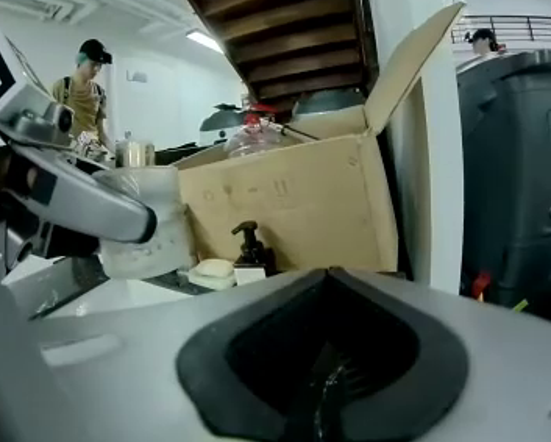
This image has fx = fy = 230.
Find a dark pump bottle. Give the pixel, then the depth in cm.
(247, 250), 49.1 cm
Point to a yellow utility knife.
No yellow utility knife in view, so I can't say.
Please identify which of the spot at pixel (475, 286) and the spot at pixel (158, 258) is nearest the camera.
Should be the spot at pixel (158, 258).
